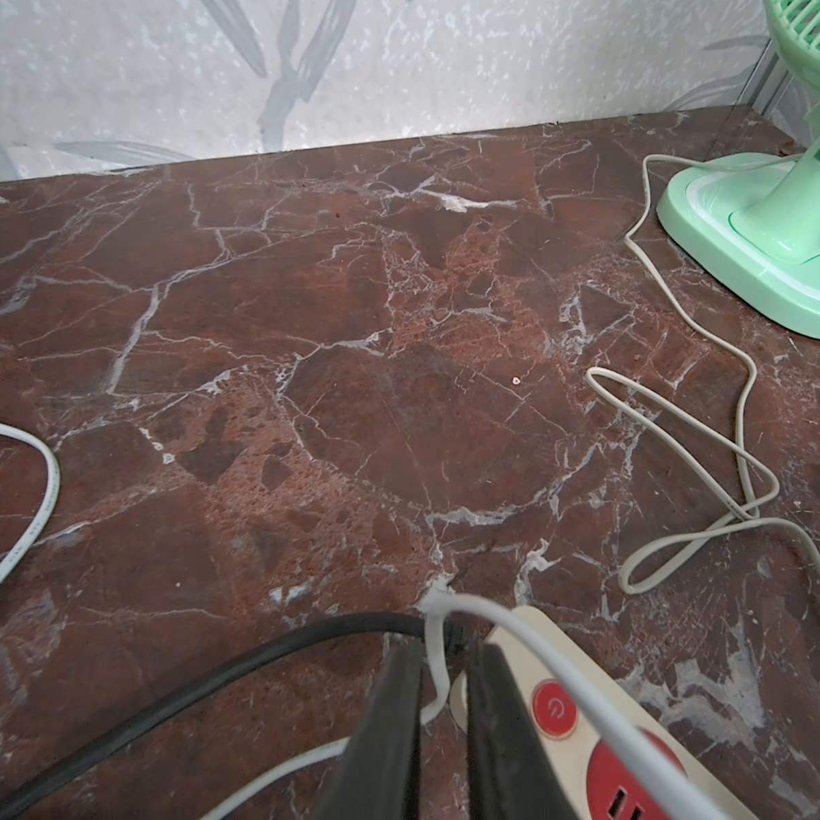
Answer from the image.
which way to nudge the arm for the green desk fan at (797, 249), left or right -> right
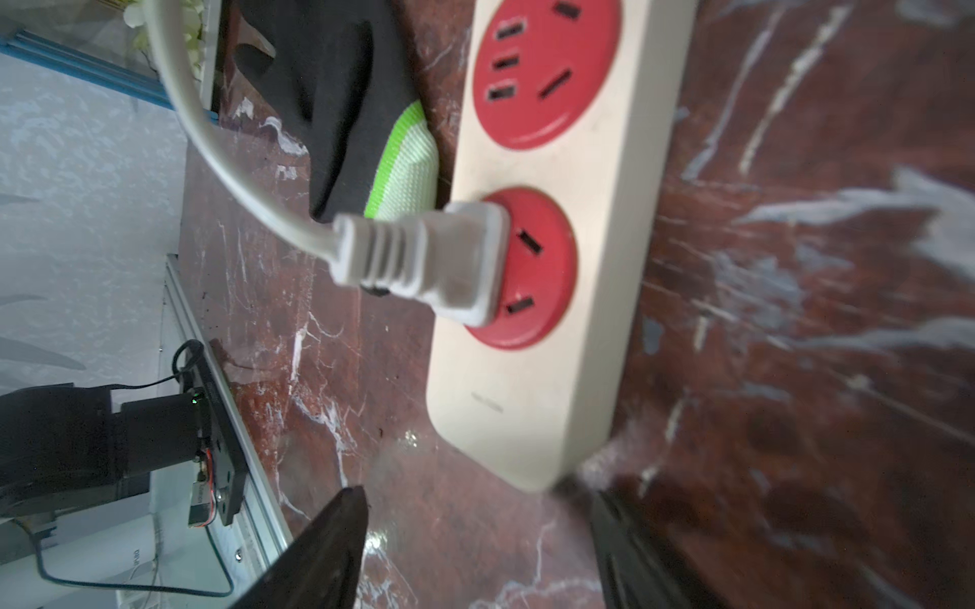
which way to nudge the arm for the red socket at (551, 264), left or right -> right
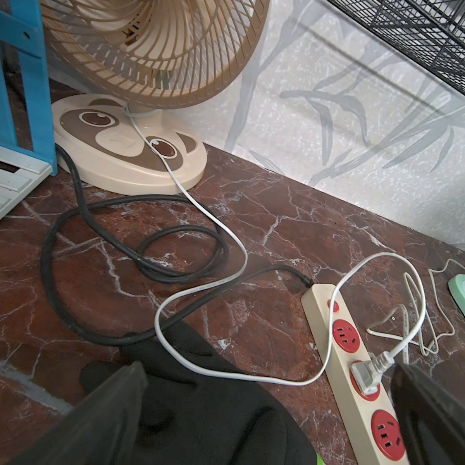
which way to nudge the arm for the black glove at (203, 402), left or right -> left
